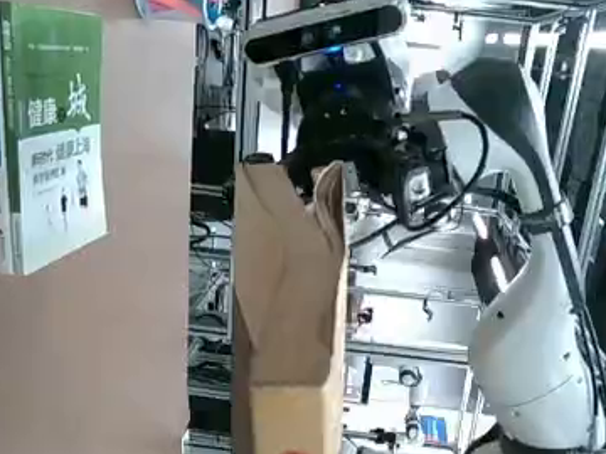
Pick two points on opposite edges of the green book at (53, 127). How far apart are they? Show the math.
Real span ~ 23.6 cm
Opposite edges: (50, 9), (57, 260)
Span in pixels = sqrt((57 - 50)**2 + (260 - 9)**2) = 251 px
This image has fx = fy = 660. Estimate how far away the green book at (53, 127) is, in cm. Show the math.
Depth = focal length * real span / span in pixels = 660 * 23.6 / 251 = 62.1 cm
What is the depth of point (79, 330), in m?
0.837
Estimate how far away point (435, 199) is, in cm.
47.9
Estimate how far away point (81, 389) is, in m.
0.864
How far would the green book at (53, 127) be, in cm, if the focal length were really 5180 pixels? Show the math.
Depth = focal length * real span / span in pixels = 5180 * 23.6 / 251 = 487.0 cm
